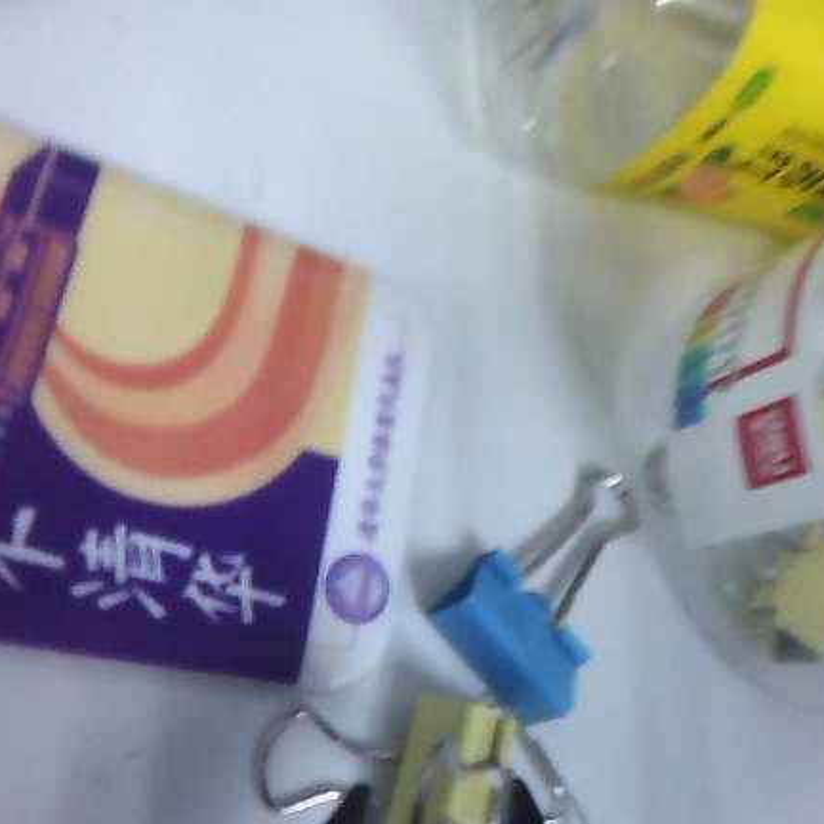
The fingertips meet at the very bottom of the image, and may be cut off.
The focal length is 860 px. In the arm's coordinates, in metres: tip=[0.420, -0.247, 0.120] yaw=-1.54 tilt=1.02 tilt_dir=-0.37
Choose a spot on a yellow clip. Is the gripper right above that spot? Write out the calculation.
Yellow clip: at (445, 796)
Spot straight below the gripper: (320, 807)
Error right in the image ≈ 0.012 m
Error up in the image ≈ 0.002 m
Image right, in the arm's axes = (cos(yaw), sin(yaw)) = (cos(-1.54), sin(-1.54)) = (0.031, -1.000)
Image up, in the arm's axes = (-sin(yaw), cos(yaw)) = (1.000, 0.031)
Move = error right × image right + error up × image up = 0.012 × (0.031, -1.000) + 0.002 × (1.000, 0.031) = (0.002, -0.012) m
Target = tip + move = (0.420, -0.247) + (0.002, -0.012) = (0.422, -0.259) m
Distance to move = √(0.002² + (-0.012)²) = 0.012 m
Lined up (within 0.02 m)? 0.012 < 0.02, so yes
